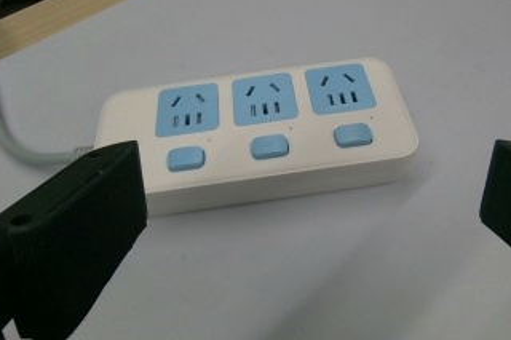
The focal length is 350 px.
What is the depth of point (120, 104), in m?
0.196
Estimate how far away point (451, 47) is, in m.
0.248
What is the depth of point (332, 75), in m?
0.200
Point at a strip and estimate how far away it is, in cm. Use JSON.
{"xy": [259, 126], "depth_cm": 18.2}
